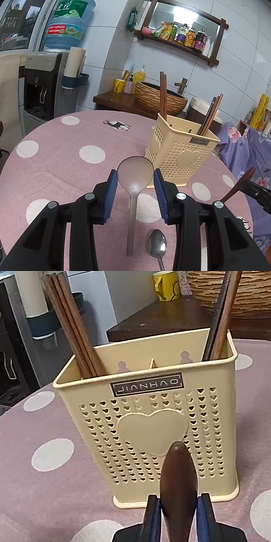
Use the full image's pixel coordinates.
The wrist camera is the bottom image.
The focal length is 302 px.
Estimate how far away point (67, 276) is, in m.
0.853
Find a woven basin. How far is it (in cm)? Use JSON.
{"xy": [256, 277], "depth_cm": 60.9}
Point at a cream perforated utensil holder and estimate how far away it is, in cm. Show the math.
Location: (158, 425)
Opposite edges: (76, 425), (234, 413)
Apparent size = sqrt((234 - 76)^2 + (425 - 413)^2) = 158 px
True size ≈ 13.0 cm
Depth = focal length * true size / apparent size = 302 * 13.0 / 158 = 24.8 cm
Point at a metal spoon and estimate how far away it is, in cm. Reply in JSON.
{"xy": [178, 498], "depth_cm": 11.9}
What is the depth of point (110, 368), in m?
0.280
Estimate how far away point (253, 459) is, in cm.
33.5
